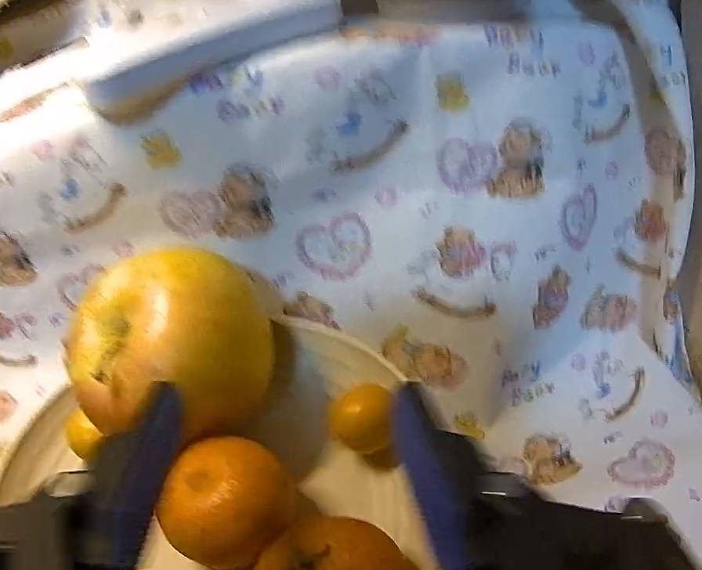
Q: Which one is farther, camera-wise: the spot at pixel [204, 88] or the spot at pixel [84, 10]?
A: the spot at pixel [84, 10]
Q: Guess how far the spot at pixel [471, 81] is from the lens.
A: 19.8 cm
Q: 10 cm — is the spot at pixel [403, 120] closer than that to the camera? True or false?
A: false
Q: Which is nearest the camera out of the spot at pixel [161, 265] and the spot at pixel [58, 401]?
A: the spot at pixel [161, 265]
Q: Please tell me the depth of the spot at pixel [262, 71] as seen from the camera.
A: 18.4 cm
